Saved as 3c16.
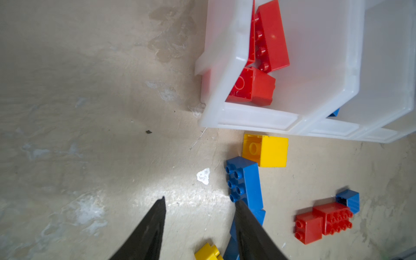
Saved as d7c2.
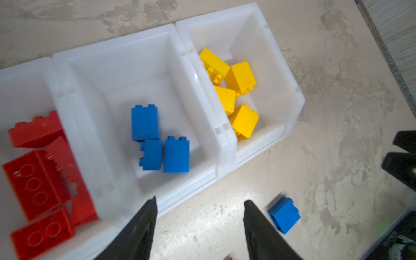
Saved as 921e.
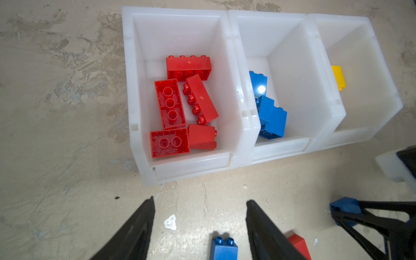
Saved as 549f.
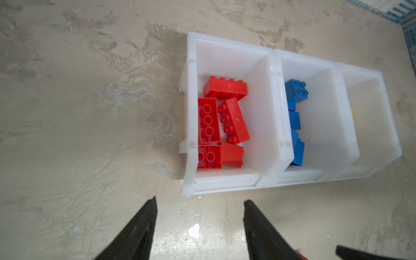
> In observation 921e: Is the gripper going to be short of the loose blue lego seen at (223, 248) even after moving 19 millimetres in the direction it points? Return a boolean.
True
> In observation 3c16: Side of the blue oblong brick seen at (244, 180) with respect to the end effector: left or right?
Right.
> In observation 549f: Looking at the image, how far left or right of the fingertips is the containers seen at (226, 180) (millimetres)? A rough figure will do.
35 millimetres right.
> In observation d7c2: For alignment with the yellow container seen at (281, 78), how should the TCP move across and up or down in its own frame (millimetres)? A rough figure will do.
110 millimetres right, then 53 millimetres up.
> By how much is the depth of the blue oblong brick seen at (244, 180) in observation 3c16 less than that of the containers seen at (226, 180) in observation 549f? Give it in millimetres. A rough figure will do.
39 millimetres.
